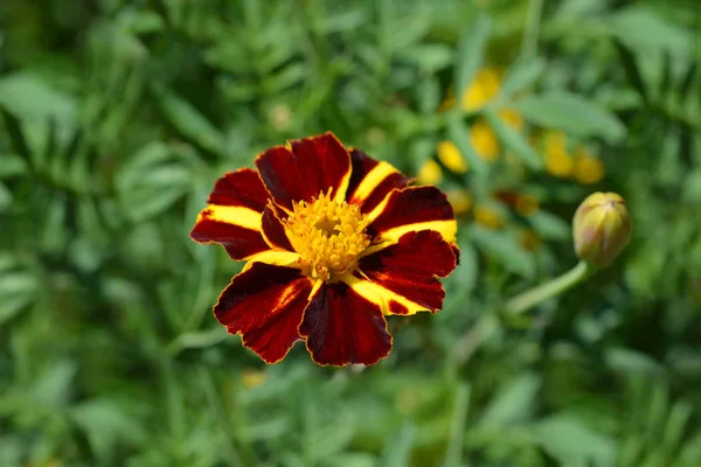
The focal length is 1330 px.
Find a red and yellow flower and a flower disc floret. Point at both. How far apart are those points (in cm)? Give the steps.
Red and yellow flower: pixel (326, 250), depth ~ 19.9 cm
Flower disc floret: pixel (327, 235), depth ~ 20.3 cm
Offset in the image plane ~ 0.2 cm
Depth offset = 20.3 - 19.9 = 0.4 cm
Total distance = sqrt(offset in the image plane**2 + depth offset**2) = sqrt(0.2**2 + 0.4**2) = 0.4 cm
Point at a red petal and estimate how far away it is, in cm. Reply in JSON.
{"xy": [265, 308], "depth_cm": 19.3}
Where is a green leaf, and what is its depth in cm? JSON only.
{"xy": [571, 116], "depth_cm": 23.9}
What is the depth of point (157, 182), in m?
0.251
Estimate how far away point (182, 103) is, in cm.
25.9
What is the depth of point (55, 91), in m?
0.280
